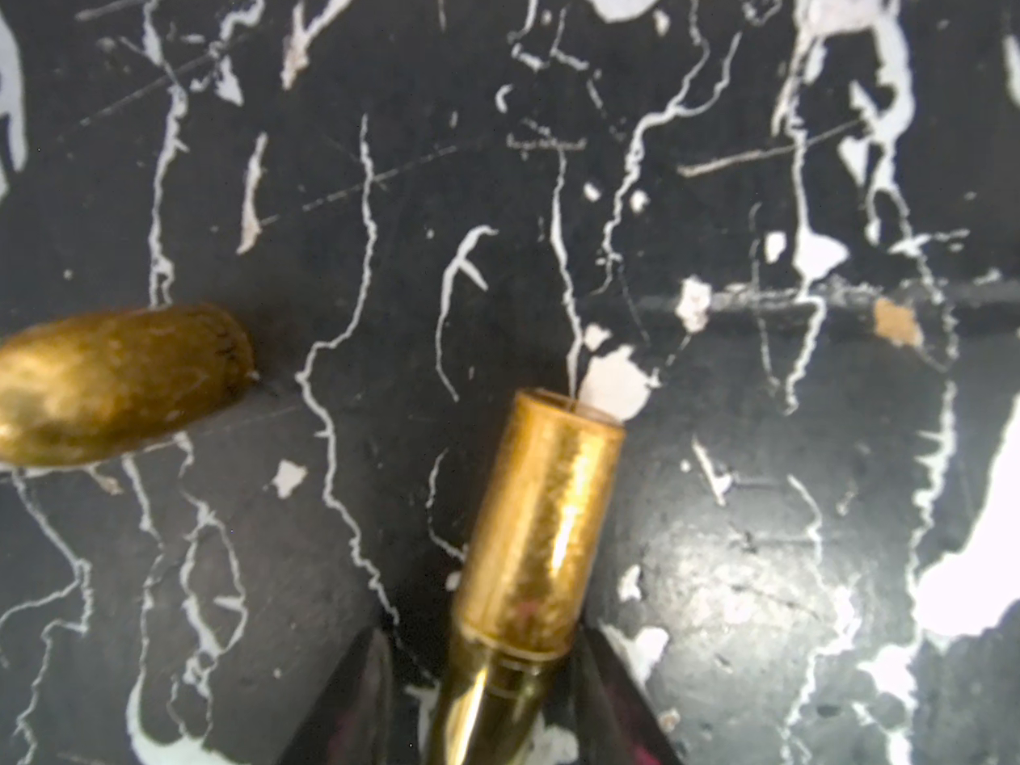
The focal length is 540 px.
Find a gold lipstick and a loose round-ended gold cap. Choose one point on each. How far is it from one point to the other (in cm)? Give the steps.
Gold lipstick: pixel (525, 594), depth ≈ 7.8 cm
Loose round-ended gold cap: pixel (97, 384), depth ≈ 6.4 cm
Offset across the image ≈ 5.9 cm
Depth offset = 7.8 - 6.4 = 1.4 cm
Straight-line distance = √(offset across the image² + depth offset²) = √(5.9² + 1.4²) = 6.1 cm
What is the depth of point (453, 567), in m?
0.096
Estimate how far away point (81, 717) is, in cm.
10.1
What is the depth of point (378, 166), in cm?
8.9
